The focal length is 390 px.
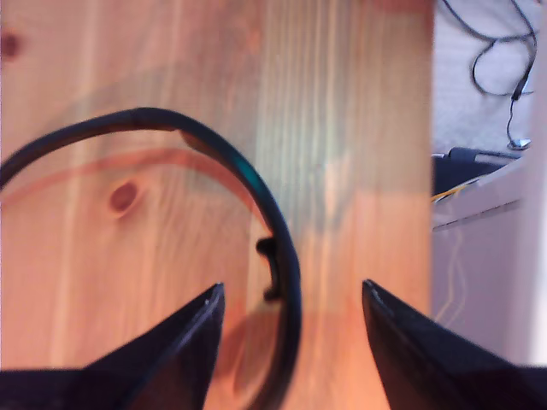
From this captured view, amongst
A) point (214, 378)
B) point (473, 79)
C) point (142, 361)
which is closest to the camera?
point (142, 361)

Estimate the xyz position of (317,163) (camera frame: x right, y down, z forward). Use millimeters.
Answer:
(19, -23, 193)

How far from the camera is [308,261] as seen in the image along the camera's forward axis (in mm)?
189

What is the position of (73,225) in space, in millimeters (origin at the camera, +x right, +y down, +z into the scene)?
(-103, 8, 195)

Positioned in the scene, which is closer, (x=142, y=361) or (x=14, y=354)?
(x=142, y=361)

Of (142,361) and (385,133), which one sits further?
(385,133)

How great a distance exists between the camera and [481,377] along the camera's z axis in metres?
0.066

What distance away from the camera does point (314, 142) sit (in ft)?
0.636

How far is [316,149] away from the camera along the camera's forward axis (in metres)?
0.194

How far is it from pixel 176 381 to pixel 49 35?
0.656ft

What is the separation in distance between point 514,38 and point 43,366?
1118mm

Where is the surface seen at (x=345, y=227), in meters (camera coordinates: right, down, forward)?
(0.033, 0.009, 0.190)

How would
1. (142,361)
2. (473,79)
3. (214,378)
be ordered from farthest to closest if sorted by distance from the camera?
(473,79) → (214,378) → (142,361)

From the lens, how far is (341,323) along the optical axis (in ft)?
0.609

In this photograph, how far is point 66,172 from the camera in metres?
0.198

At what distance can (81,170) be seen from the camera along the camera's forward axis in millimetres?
198

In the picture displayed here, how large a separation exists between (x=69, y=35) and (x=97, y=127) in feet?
0.175

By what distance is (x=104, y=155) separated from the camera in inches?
7.79

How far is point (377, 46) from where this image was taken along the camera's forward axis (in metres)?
0.197

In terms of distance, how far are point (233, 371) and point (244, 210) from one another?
78mm

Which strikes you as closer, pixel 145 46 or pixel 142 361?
pixel 142 361

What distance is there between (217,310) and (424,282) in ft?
0.364

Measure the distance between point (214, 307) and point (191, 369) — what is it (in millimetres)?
20
